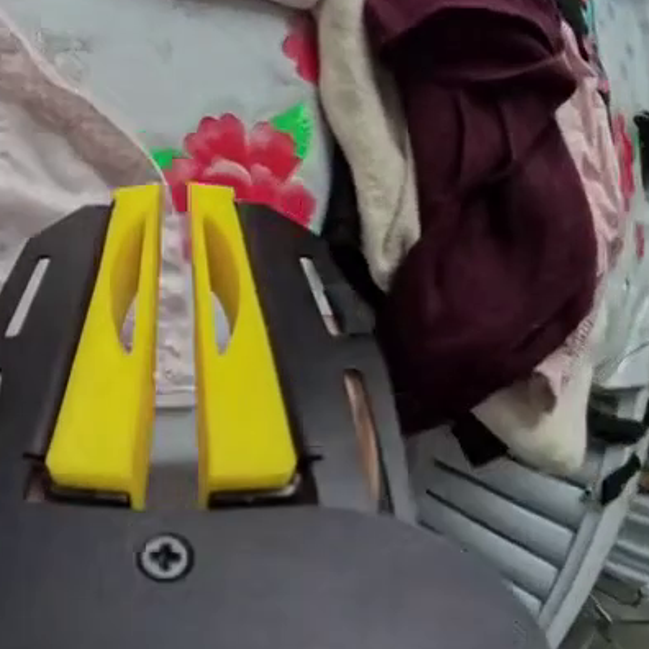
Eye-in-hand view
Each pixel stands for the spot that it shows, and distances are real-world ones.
- For the log: distance between the point at (549, 105) and the point at (459, 92)?
- 74 mm
- Where along the depth axis is the point at (38, 361), counting from the camera?
- 67 mm
- How far away does the point at (459, 92) sit from the point where this was shot?
- 295 mm
- What is the depth value of the point at (253, 181)?
- 280 mm
- Quick one: the point at (551, 241) nearer the lens than the point at (197, 164)?
- no
- For this photo, is the point at (68, 133) or the point at (549, 105) closer to the camera?
- the point at (68, 133)
